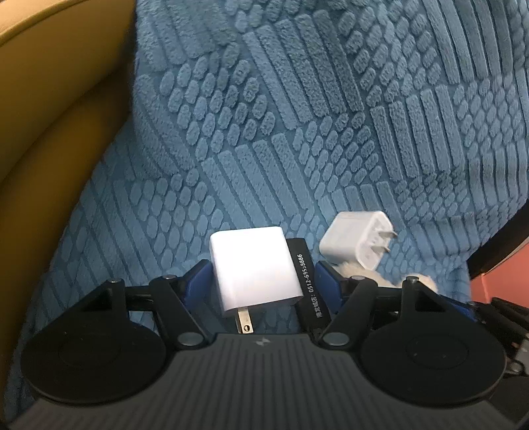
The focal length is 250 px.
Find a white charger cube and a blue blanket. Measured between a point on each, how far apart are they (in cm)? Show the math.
White charger cube: pixel (254, 269), depth ≈ 14.0 cm
Blue blanket: pixel (289, 114), depth ≈ 13.4 cm
Offset in the image plane ≈ 9.0 cm
Depth offset = 14.0 - 13.4 = 0.6 cm
Straight-line distance = sqrt(offset in the image plane^2 + depth offset^2) = sqrt(9.0^2 + 0.6^2) = 9.0 cm
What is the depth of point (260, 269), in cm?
14.1
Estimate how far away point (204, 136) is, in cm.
13.4
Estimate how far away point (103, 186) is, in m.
0.125
